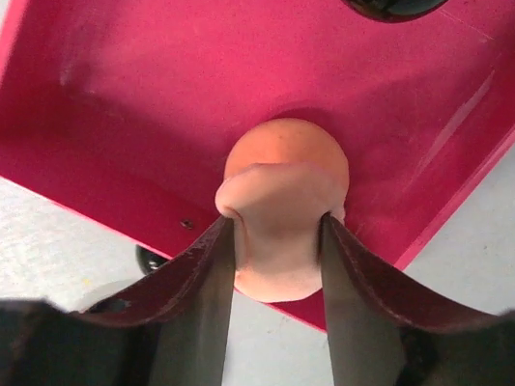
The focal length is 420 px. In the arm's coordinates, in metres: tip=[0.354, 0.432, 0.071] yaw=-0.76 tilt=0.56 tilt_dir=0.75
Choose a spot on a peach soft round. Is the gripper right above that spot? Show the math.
Peach soft round: pixel (278, 218)
Spot straight below the gripper: (277, 221)
Gap right in the image ~ 0.001 m
Gap up in the image ~ 0.004 m
Image right, in the arm's axes = (cos(yaw), sin(yaw)) = (cos(-0.76), sin(-0.76)) = (0.725, -0.689)
Image up, in the arm's axes = (-sin(yaw), cos(yaw)) = (0.689, 0.725)
Move = gap right * image right + gap up * image up = 0.001 * (0.725, -0.689) + 0.004 * (0.689, 0.725) = (0.003, 0.002) m
New position = tip + move = (0.354, 0.432) + (0.003, 0.002) = (0.357, 0.434) m
Distance to move = sqrt(0.003**2 + 0.002**2) = 0.004 m
Lined up (within 0.02 m)? 0.004 < 0.02, so yes
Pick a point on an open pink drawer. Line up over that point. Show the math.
Open pink drawer: pixel (160, 88)
Spot straight below the gripper: (277, 221)
Gap right in the image ~ -0.048 m
Gap up in the image ~ 0.042 m
Image right, in the arm's axes = (cos(yaw), sin(yaw)) = (cos(-0.76), sin(-0.76)) = (0.725, -0.689)
Image up, in the arm's axes = (-sin(yaw), cos(yaw)) = (0.689, 0.725)
Move = gap right * image right + gap up * image up = -0.048 * (0.725, -0.689) + 0.042 * (0.689, 0.725) = (-0.006, 0.064) m
New position = tip + move = (0.354, 0.432) + (-0.006, 0.064) = (0.348, 0.496) m
Distance to move = sqrt((-0.006)**2 + 0.064**2) = 0.064 m
Lined up before the move (within 0.02 m)? 0.064 >= 0.02, so no
